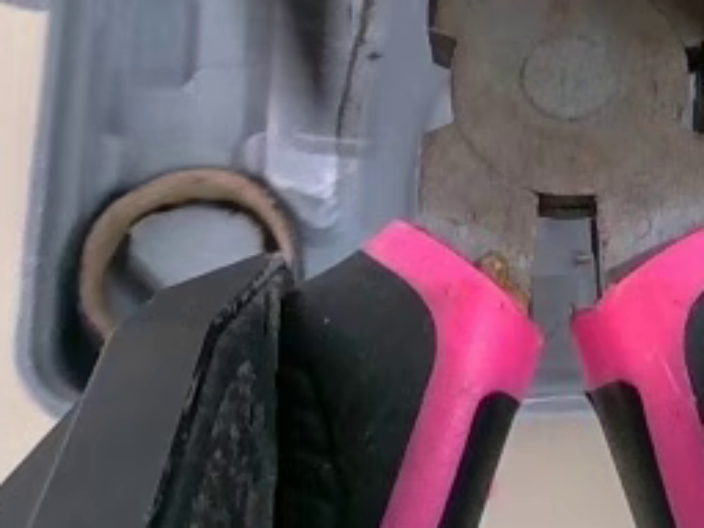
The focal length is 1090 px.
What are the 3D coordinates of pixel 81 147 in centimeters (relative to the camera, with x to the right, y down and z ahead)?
(-5.1, -2.3, 21.0)

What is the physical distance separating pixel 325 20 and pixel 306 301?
0.025 m

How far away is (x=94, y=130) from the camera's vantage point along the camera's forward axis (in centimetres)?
21.1

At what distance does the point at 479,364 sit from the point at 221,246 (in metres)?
0.126

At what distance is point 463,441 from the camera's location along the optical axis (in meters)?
0.083

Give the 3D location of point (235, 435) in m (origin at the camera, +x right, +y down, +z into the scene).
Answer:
(-0.007, 0.011, 0.074)

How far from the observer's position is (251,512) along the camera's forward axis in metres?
0.076

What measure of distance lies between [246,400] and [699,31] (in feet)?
0.168

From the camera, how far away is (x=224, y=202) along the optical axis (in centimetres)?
20.7

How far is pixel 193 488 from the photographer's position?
0.218 ft

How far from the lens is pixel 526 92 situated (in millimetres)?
95

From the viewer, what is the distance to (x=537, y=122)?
9.4 cm

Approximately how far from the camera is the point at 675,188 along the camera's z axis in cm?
8.9

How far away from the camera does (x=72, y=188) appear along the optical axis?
208 mm

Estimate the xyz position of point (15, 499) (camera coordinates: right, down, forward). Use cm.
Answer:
(-2.0, 1.4, 6.7)
